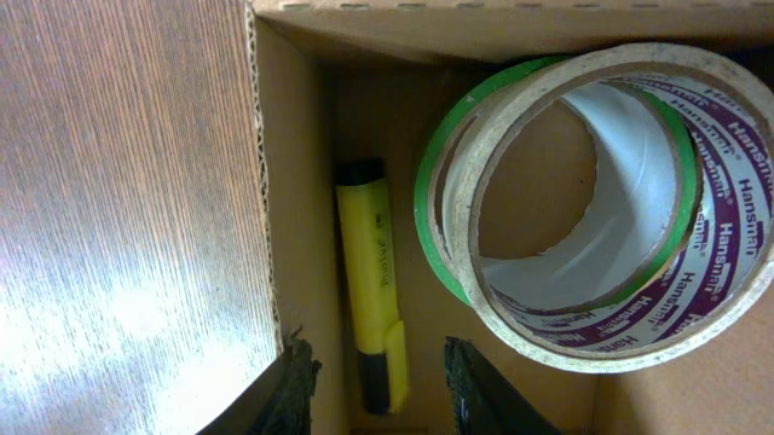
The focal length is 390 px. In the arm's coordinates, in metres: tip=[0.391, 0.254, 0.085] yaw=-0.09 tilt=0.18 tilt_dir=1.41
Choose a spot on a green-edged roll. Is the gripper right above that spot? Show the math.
Green-edged roll: pixel (426, 207)
Where the gripper would land: (382, 251)
Gap right in the image ≈ 0.016 m
Gap up in the image ≈ 0.026 m
Image right, in the arm's axes = (cos(yaw), sin(yaw)) = (cos(-0.09), sin(-0.09)) = (0.996, -0.090)
Image up, in the arm's axes = (-sin(yaw), cos(yaw)) = (0.090, 0.996)
Move = gap right * image right + gap up * image up = 0.016 * (0.996, -0.090) + 0.026 * (0.090, 0.996) = (0.018, 0.024) m
Goal = tip + move = (0.391, 0.254) + (0.018, 0.024) = (0.409, 0.278) m
Length of the move = sqrt(0.018^2 + 0.024^2) = 0.030 m
Lined up (within 0.02 m)? 0.030 >= 0.02, so no
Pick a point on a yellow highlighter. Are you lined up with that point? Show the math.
Yellow highlighter: pixel (371, 278)
Where the gripper would land: (382, 251)
Gap right in the image ≈ -0.005 m
Gap up in the image ≈ -0.012 m
Image right, in the arm's axes = (cos(yaw), sin(yaw)) = (cos(-0.09), sin(-0.09)) = (0.996, -0.090)
Image up, in the arm's axes = (-sin(yaw), cos(yaw)) = (0.090, 0.996)
Move = gap right * image right + gap up * image up = -0.005 * (0.996, -0.090) + (-0.012) * (0.090, 0.996) = (-0.006, -0.012) m
Goal = tip + move = (0.391, 0.254) + (-0.006, -0.012) = (0.385, 0.242) m
Length of the move = sqrt((-0.006)^2 + (-0.012)^2) = 0.013 m
Lined up (within 0.02 m)? 0.013 < 0.02, so yes
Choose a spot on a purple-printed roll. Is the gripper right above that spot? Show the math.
Purple-printed roll: pixel (726, 207)
Where the gripper would land: (382, 251)
Gap right in the image ≈ 0.103 m
Gap up in the image ≈ 0.030 m
Image right, in the arm's axes = (cos(yaw), sin(yaw)) = (cos(-0.09), sin(-0.09)) = (0.996, -0.090)
Image up, in the arm's axes = (-sin(yaw), cos(yaw)) = (0.090, 0.996)
Move = gap right * image right + gap up * image up = 0.103 * (0.996, -0.090) + 0.030 * (0.090, 0.996) = (0.105, 0.021) m
Goal = tip + move = (0.391, 0.254) + (0.105, 0.021) = (0.496, 0.275) m
Length of the move = sqrt(0.105^2 + 0.021^2) = 0.107 m
Lined up (within 0.02 m)? 0.107 >= 0.02, so no
